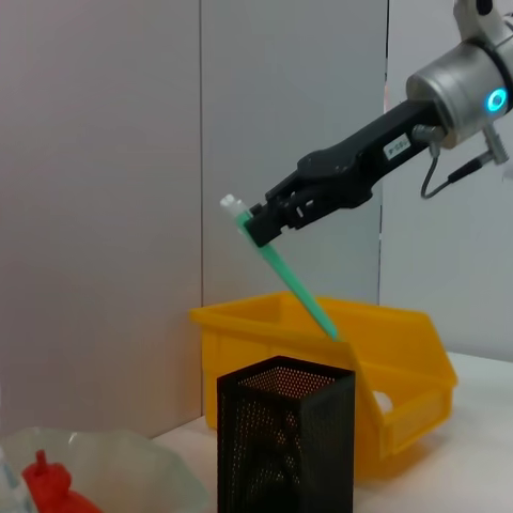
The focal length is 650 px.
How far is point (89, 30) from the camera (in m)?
0.513
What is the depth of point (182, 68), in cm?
60.2
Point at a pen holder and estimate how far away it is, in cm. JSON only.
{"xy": [285, 408], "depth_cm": 41.9}
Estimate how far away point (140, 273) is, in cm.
58.2
